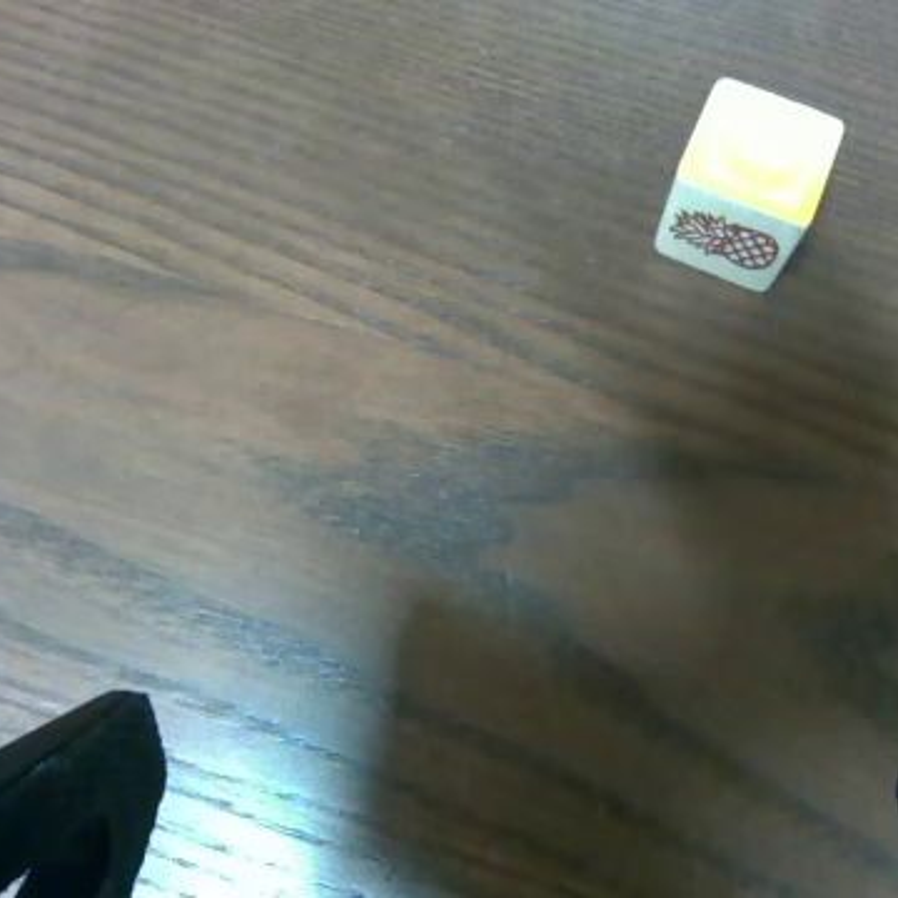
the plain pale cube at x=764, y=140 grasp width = 30 mm
